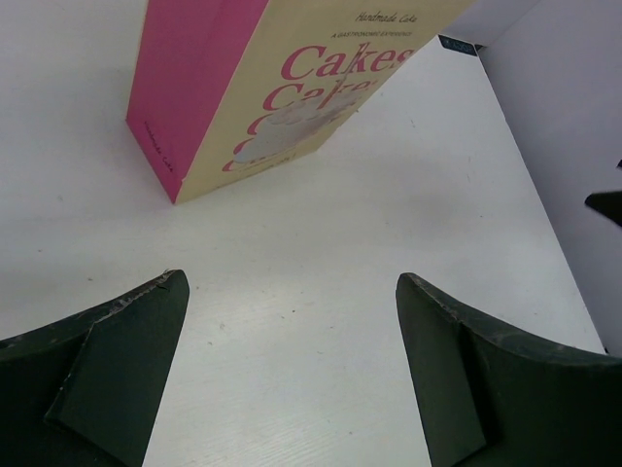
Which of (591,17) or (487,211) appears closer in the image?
(487,211)

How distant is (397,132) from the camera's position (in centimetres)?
59.9

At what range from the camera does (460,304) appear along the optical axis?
108mm

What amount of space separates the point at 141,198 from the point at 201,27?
0.20 meters

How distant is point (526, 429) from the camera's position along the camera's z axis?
0.211 ft

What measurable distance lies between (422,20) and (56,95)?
1.146 feet

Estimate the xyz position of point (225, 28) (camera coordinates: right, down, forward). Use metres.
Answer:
(-0.045, -0.120, 0.218)

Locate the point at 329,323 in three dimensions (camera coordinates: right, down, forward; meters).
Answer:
(0.030, 0.097, 0.432)

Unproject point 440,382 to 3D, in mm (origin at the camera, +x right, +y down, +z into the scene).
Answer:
(36, 39, 101)

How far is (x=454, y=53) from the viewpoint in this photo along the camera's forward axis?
30.09 inches

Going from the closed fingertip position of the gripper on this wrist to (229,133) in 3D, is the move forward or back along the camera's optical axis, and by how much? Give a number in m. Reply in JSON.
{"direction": "forward", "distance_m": 0.150}

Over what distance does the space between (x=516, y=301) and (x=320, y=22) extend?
21.31 inches

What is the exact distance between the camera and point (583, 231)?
0.71 metres

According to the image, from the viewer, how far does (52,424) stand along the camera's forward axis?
0.238 ft

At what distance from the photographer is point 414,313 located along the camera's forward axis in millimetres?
125

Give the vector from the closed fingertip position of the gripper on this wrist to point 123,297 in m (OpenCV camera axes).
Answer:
(-0.048, 0.001, -0.036)

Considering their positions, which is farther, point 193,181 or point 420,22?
point 193,181

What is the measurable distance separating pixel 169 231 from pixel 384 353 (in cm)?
28.0

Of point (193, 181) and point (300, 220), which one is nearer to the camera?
point (193, 181)

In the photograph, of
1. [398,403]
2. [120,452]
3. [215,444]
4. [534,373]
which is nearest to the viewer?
[534,373]

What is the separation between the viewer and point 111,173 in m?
0.38

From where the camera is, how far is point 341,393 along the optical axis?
1.343ft

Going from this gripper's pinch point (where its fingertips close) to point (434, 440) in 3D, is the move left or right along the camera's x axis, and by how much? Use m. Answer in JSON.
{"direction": "right", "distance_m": 0.042}

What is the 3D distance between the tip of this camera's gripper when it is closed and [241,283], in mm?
260

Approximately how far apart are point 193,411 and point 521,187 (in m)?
0.68

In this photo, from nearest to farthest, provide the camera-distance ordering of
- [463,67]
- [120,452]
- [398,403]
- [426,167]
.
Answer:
[120,452] → [398,403] → [426,167] → [463,67]

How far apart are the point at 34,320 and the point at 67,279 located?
4.0 centimetres
